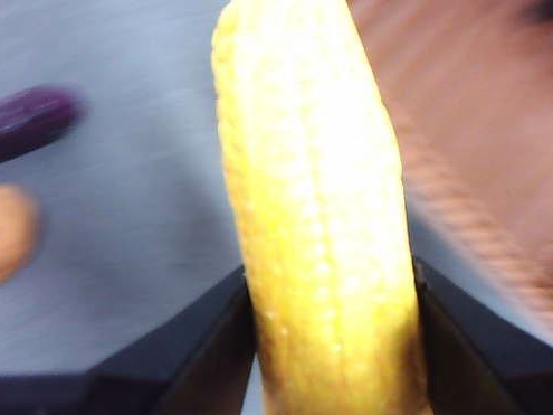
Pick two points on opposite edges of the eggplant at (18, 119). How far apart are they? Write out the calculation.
True size ≈ 4.4 cm
Endpoints: (8, 96), (31, 150)
Size in the image = √((31 − 8)² + (150 − 96)²) = 59 px
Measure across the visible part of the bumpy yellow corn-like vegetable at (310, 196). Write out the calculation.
True size ≈ 3.5 cm
Endpoints: (232, 207), (402, 185)
Size in the image = √((402 − 232)² + (207 − 185)²) = 171 px
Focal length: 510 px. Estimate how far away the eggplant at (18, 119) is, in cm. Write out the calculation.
Depth = focal length × true size ÷ size in the image = 510 × 4.4 ÷ 59 = 38.0 cm
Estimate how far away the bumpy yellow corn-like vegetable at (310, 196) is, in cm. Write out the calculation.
Depth = focal length × true size ÷ size in the image = 510 × 3.5 ÷ 171 = 10.4 cm
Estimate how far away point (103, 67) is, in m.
0.476
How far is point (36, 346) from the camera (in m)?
0.333
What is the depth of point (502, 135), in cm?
38.7
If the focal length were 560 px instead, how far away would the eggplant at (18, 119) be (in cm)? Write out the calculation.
Depth = focal length × true size ÷ size in the image = 560 × 4.4 ÷ 59 = 41.8 cm
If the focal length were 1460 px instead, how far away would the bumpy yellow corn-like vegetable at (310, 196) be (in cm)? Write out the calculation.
Depth = focal length × true size ÷ size in the image = 1460 × 3.5 ÷ 171 = 29.9 cm
